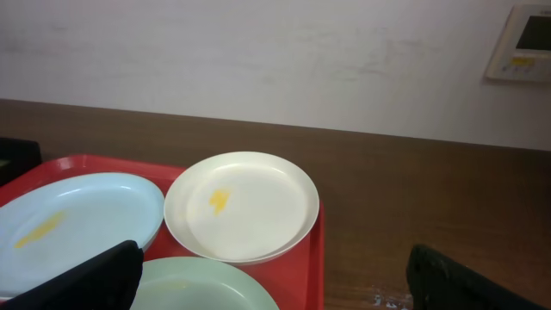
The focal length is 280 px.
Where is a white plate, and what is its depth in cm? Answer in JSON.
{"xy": [242, 202], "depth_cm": 36.2}
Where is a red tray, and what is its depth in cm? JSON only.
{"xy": [289, 275], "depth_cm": 27.9}
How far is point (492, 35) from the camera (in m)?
0.493
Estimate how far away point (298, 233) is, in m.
0.318
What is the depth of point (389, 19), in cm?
50.2
